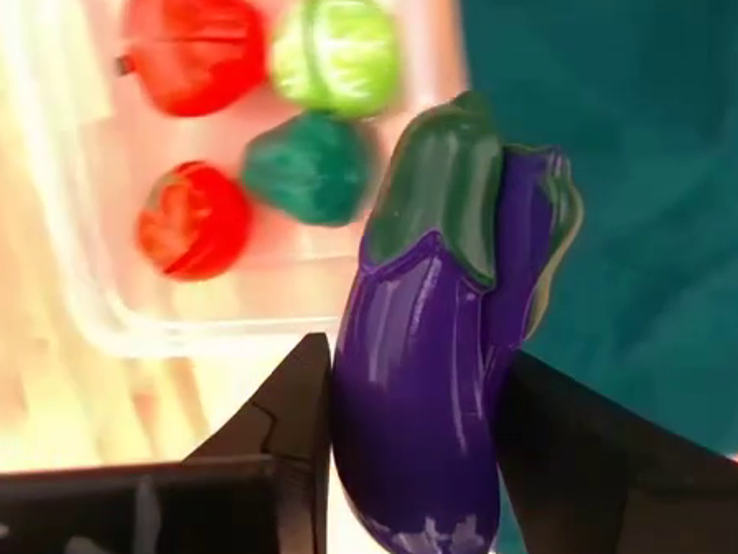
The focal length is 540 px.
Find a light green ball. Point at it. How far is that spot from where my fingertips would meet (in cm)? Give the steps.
Where the fingertips would meet: pixel (411, 366), depth ≈ 10.9 cm
Light green ball: pixel (336, 53), depth ≈ 19.7 cm
Forward = object depth − fingertip depth = 19.7 − 10.9 = 8.8 cm
Right of the fingertips ≈ -1.9 cm
Down from the fingertips ≈ -10.0 cm
Total distance = √(forward² + right² + down²) = √(8.8² + (-1.9)² + (-10.0)²) = 13.5 cm
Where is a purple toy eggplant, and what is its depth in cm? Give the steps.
Pixel: (475, 216)
Opposite edges: (348, 303), (515, 348)
Apparent size = √((515 − 348)² + (348 − 303)²) = 173 px
Physical size ≈ 2.7 cm
Distance from the camera = focal length × physical size / apparent size = 540 × 2.7 / 173 = 8.4 cm
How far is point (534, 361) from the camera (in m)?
0.095
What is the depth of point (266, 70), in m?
0.224
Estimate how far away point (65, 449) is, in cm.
35.5
